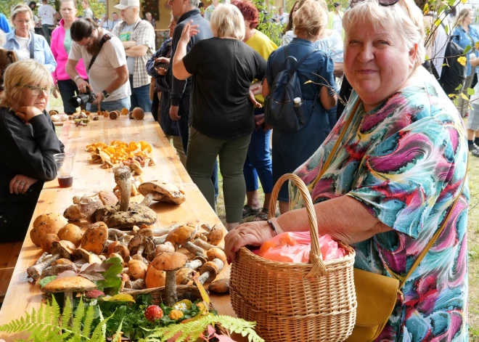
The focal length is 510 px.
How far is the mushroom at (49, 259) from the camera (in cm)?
183.5
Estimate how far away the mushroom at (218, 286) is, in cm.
168.1
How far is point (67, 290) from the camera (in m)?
1.341
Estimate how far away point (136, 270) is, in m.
1.745
